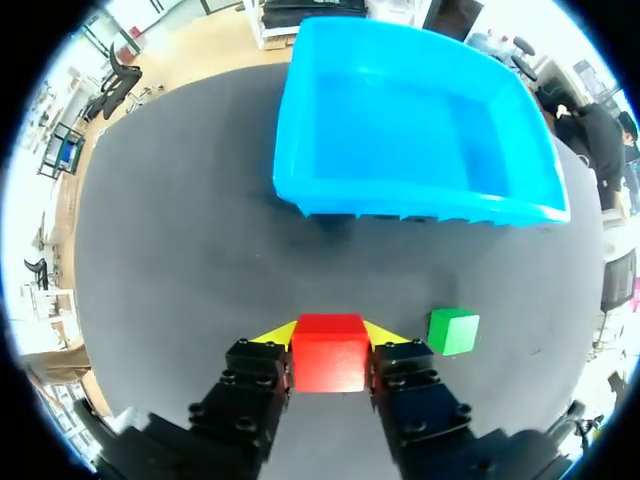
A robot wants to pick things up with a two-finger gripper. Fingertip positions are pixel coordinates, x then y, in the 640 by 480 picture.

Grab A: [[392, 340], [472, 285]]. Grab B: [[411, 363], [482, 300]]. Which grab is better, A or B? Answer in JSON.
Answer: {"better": "B", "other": "slips"}

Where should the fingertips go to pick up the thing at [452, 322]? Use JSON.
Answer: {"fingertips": [[444, 291], [445, 360]]}

